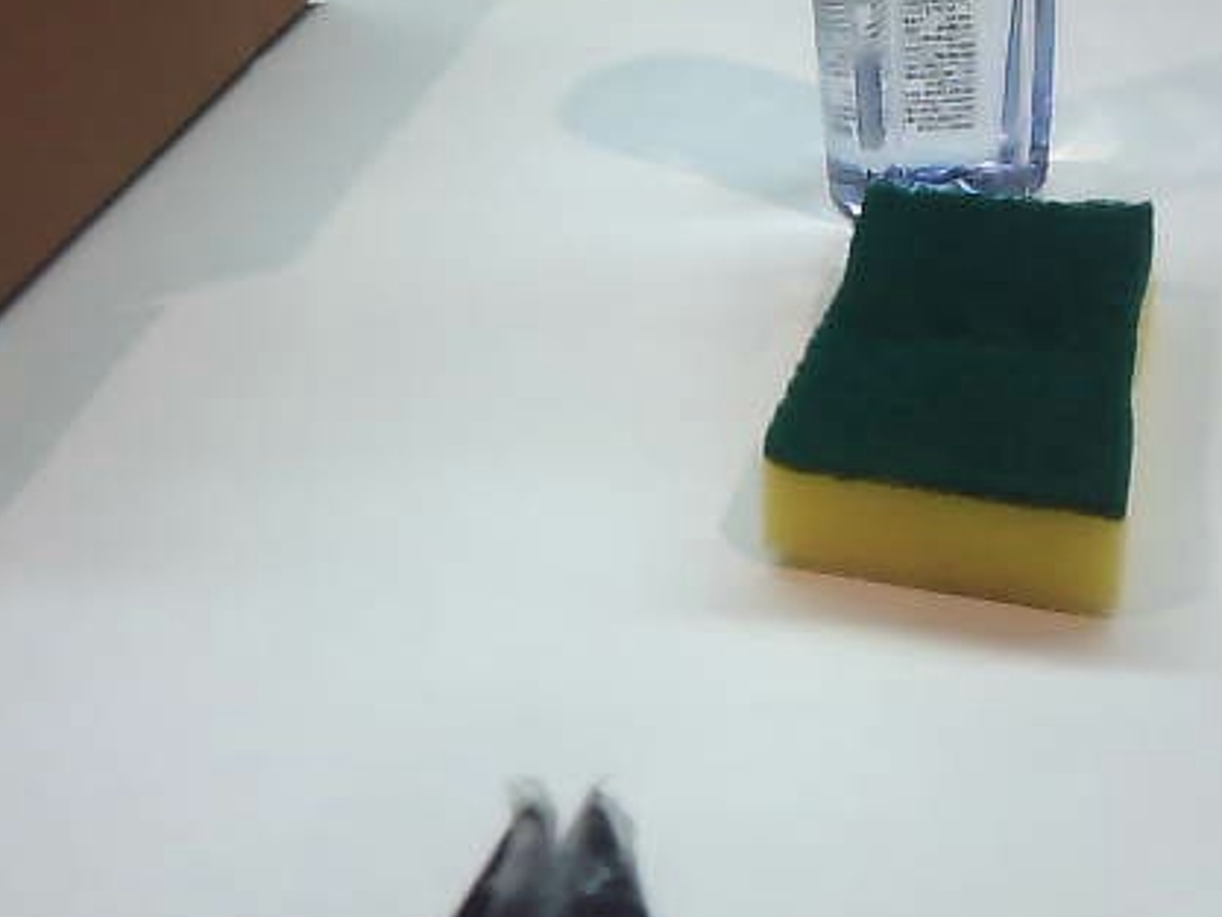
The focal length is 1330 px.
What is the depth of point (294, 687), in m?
0.263
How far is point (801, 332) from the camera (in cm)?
33.5
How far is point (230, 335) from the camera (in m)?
0.366
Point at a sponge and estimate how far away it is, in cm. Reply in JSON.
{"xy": [950, 437], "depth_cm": 26.0}
